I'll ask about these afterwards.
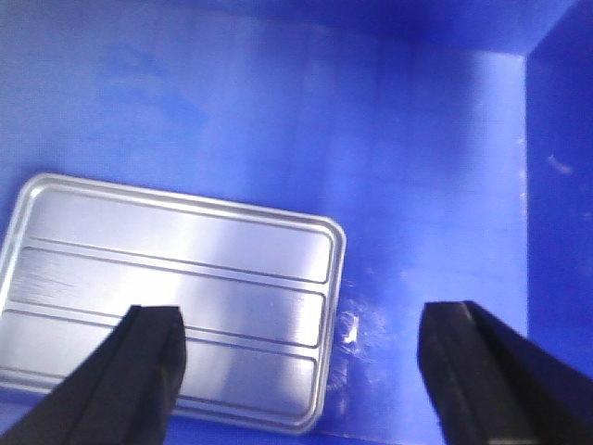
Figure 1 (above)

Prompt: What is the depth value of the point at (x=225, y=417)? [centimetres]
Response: 31.2 cm

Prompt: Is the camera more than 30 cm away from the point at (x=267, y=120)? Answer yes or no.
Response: yes

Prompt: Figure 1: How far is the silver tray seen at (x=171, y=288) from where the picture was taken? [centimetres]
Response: 33.2 cm

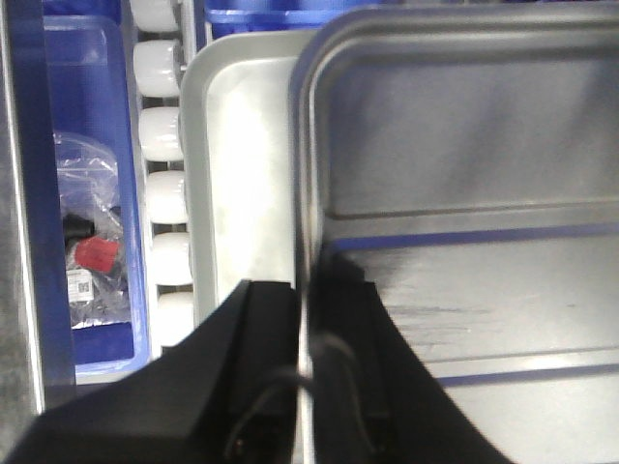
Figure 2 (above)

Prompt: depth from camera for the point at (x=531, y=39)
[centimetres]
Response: 11.3 cm

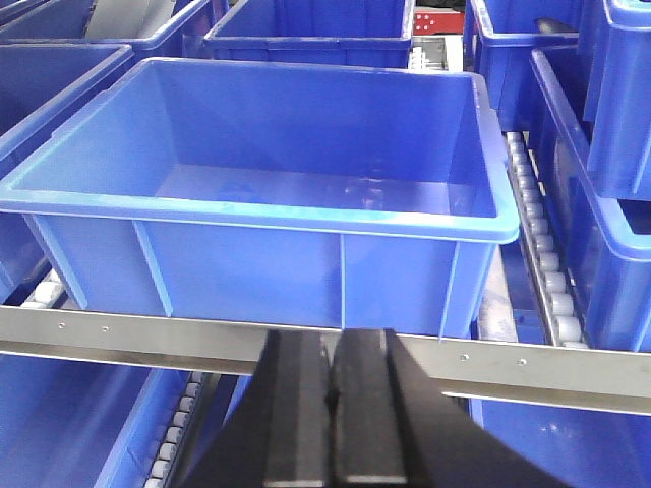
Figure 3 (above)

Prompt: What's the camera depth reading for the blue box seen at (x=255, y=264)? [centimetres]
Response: 48.7 cm

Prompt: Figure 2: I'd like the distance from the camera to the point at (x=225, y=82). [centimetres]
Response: 26.8 cm

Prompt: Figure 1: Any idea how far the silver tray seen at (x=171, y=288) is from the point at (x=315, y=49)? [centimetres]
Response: 22.6 cm

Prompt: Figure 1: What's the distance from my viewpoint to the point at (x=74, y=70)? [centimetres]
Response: 37.9 cm

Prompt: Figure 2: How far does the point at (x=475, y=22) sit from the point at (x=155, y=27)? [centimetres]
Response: 24.1 cm

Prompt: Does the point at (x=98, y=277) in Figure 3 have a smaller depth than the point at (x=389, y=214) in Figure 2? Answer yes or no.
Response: no

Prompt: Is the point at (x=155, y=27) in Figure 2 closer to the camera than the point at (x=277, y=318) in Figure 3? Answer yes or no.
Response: yes

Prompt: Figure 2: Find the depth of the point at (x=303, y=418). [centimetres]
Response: 14.5 cm

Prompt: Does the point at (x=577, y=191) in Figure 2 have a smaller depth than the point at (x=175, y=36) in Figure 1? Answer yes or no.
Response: yes

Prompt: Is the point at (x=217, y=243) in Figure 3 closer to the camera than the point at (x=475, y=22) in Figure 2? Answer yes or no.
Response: no

